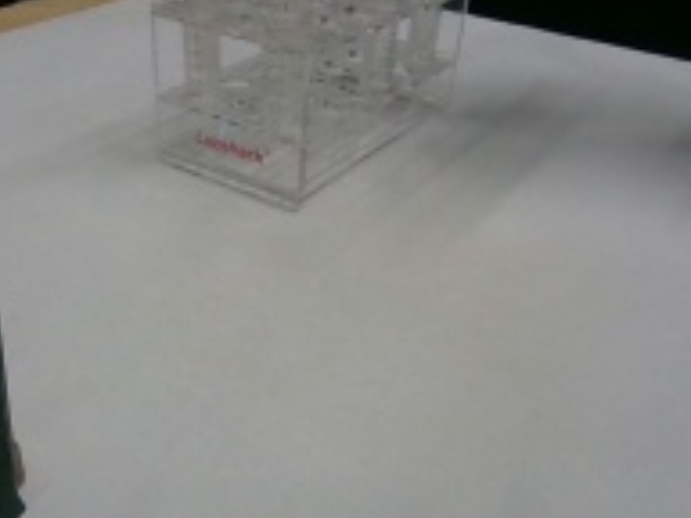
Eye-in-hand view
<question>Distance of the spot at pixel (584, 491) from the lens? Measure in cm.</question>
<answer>I'd estimate 21.5 centimetres.</answer>
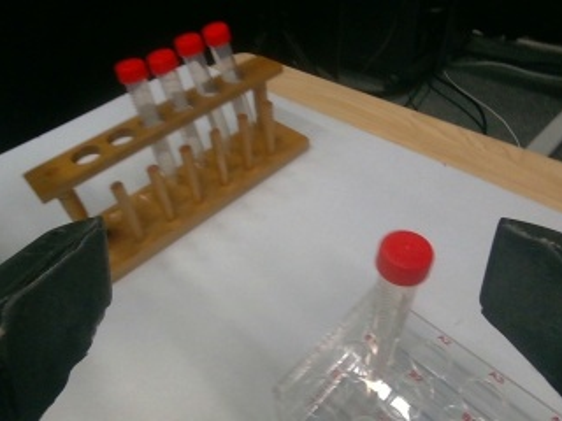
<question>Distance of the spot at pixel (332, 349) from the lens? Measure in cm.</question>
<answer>I'd estimate 18.1 centimetres.</answer>
